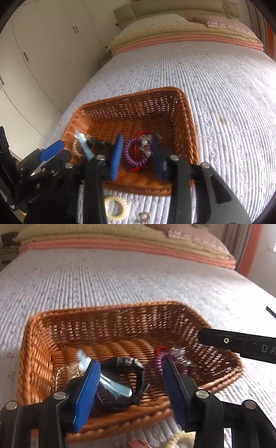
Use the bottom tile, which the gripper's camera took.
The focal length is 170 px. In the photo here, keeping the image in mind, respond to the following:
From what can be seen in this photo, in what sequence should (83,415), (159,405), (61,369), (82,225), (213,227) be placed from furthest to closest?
(213,227)
(82,225)
(61,369)
(159,405)
(83,415)

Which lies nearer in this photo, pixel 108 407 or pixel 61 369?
pixel 108 407

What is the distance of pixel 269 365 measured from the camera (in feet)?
1.042

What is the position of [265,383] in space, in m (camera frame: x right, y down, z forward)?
(0.270, 0.108, 0.270)

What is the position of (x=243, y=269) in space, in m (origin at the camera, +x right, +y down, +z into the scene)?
(1.341, -0.795, 1.690)

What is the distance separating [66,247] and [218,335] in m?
0.954

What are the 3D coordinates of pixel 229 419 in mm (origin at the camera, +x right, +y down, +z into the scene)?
(45, 42, 66)

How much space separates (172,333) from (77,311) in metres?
0.182

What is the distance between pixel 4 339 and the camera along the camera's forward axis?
0.771 feet

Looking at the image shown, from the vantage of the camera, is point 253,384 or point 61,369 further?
point 253,384

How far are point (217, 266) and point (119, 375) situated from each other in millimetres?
1373

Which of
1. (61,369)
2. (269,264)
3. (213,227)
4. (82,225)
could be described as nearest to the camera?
(61,369)

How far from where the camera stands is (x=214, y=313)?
0.466 metres

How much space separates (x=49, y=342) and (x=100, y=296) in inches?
8.52

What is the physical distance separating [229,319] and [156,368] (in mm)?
352

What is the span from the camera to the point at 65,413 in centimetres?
7.0

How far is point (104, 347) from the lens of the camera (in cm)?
26.3

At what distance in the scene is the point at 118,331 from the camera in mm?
280

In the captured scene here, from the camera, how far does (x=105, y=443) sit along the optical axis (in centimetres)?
16.3

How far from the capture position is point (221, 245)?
3.978 feet

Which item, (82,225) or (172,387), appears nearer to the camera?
(172,387)

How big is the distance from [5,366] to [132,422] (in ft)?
0.691

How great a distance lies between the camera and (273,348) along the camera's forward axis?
0.312ft
